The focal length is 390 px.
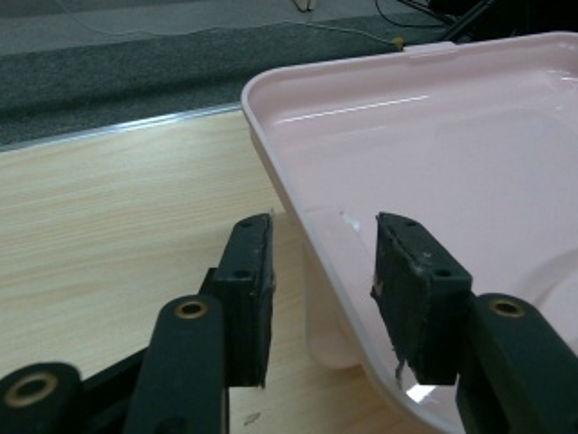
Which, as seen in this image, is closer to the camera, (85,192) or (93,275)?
(93,275)

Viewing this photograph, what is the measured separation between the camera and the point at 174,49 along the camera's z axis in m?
1.304

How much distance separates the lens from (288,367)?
0.205m

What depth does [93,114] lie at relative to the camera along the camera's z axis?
111.2cm

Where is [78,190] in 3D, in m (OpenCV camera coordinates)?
(-0.134, -0.017, 0.249)

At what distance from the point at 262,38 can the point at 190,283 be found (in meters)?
1.346

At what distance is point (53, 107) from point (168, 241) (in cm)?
110.2

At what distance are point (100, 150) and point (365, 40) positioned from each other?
140.3cm

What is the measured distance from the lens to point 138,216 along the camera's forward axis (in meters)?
0.244

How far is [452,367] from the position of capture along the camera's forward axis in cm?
7.5

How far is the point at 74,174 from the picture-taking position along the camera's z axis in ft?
0.839

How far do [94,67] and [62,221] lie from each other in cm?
117.7

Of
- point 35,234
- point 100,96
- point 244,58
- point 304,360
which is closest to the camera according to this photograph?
point 304,360

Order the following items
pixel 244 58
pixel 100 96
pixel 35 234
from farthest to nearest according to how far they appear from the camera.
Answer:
pixel 244 58 → pixel 100 96 → pixel 35 234

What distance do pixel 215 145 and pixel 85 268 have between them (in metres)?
0.118

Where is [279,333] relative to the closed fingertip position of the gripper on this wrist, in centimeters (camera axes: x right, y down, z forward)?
(-1.6, 5.6, 10.1)

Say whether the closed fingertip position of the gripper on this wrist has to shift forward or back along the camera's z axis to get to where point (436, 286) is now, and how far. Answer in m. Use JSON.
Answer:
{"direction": "back", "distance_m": 0.042}

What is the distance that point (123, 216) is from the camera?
243 millimetres

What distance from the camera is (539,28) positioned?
1.084 meters

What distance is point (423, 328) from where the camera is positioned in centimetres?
7.4

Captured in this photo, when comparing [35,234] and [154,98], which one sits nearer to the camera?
[35,234]

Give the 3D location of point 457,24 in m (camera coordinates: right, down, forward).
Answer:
(0.524, -0.597, 1.203)

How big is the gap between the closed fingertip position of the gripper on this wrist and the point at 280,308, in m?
0.118

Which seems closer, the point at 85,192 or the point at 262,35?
the point at 85,192

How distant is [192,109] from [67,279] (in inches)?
40.51

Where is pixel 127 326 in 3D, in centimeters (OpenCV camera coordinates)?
(-8.6, 5.8, 20.8)

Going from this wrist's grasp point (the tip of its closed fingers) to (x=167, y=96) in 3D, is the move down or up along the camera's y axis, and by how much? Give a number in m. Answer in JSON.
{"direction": "up", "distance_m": 0.370}
